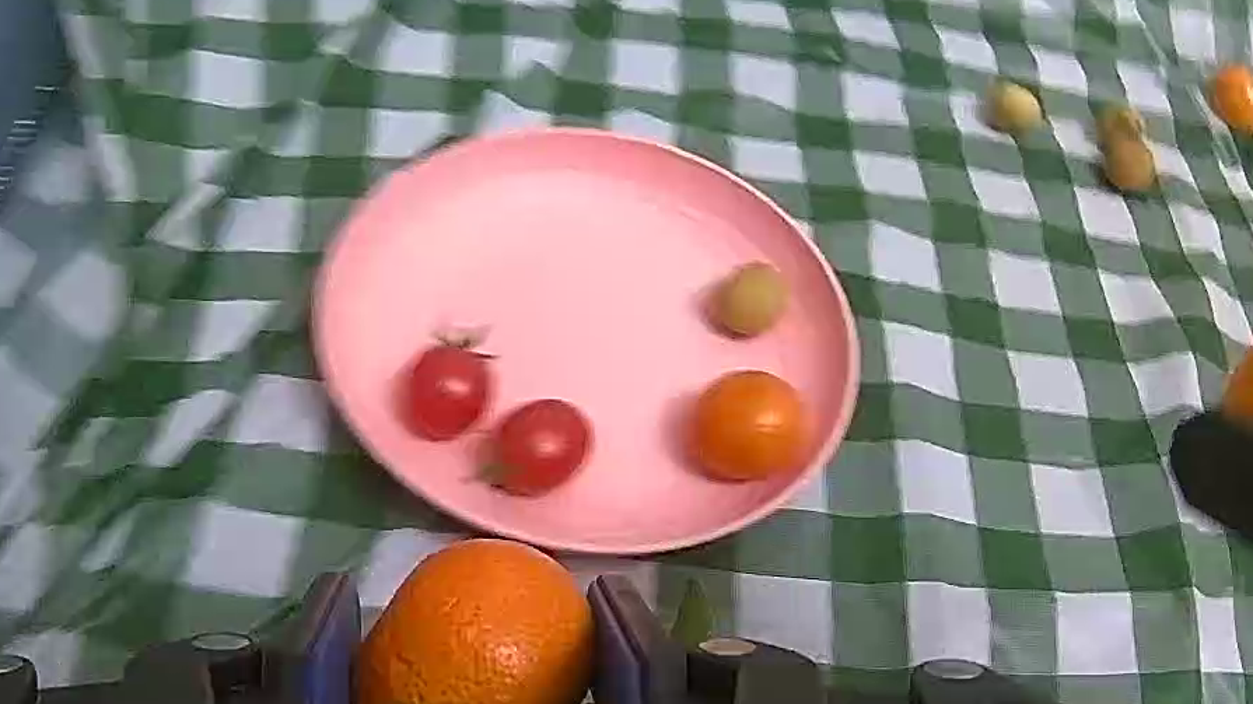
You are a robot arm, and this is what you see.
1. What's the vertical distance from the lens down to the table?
12.3 inches
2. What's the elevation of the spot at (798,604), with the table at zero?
0.0 inches
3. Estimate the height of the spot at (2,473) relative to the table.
1.1 inches
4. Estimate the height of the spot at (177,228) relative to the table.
0.8 inches
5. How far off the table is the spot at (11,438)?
1.2 inches
